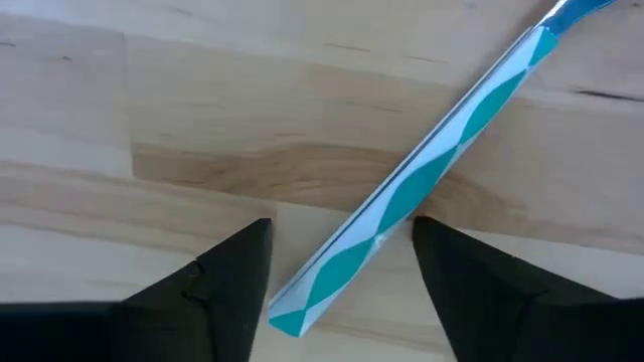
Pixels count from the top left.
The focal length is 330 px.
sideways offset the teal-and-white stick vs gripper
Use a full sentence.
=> Measured sideways from the fingers, the position of the teal-and-white stick is 1.5 centimetres to the right.
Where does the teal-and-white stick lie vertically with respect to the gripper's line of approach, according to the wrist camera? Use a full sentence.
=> Aligning the fingers with the teal-and-white stick, as seen in the wrist camera, takes a vertical move of 2.5 centimetres up.
